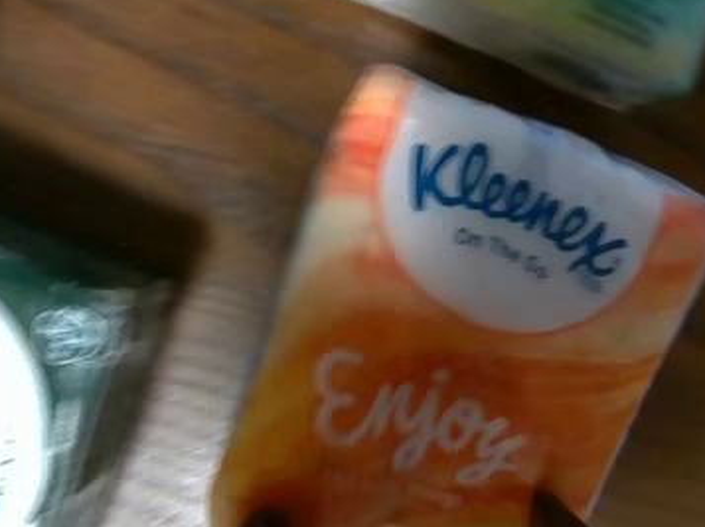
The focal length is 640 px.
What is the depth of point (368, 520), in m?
0.086
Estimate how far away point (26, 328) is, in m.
0.088
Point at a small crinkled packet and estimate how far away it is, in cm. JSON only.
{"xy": [506, 257], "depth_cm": 8.0}
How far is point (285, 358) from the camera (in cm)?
8.4
